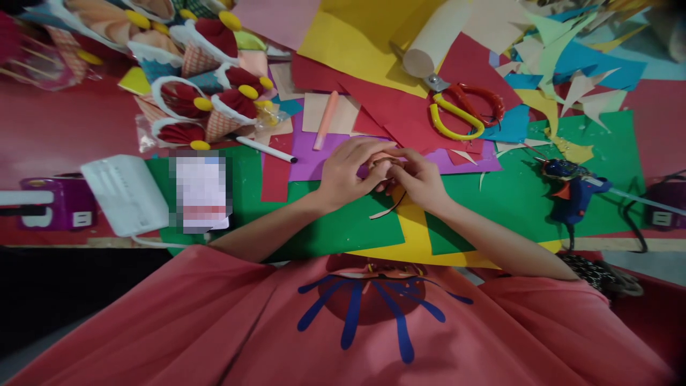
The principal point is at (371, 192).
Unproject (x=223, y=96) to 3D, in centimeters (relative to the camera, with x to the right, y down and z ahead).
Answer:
(-18.4, -15.9, 21.2)

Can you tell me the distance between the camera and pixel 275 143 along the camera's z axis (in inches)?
10.72

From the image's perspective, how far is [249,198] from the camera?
27.5 cm

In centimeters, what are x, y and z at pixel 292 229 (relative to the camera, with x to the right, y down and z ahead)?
(-10.8, 6.8, 23.6)

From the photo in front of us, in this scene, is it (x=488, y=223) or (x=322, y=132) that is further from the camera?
(x=322, y=132)

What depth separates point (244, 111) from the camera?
0.23 meters

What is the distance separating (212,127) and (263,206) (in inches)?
6.29

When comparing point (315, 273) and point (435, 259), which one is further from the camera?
point (435, 259)

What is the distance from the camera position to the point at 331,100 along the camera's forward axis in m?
0.26

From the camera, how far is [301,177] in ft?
0.90

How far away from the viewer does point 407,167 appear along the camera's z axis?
0.703 feet

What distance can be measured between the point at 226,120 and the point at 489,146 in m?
0.39

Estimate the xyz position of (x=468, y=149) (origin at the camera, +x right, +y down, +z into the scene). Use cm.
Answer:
(15.5, -9.3, 27.3)

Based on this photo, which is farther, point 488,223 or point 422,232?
point 422,232

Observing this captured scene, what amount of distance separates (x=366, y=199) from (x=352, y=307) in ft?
0.57

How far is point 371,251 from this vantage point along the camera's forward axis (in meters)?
0.28

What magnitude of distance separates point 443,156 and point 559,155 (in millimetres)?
193

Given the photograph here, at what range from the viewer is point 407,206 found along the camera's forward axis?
0.898 ft

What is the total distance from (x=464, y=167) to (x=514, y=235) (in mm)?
145

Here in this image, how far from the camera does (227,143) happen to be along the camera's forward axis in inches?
10.66

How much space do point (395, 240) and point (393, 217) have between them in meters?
0.05
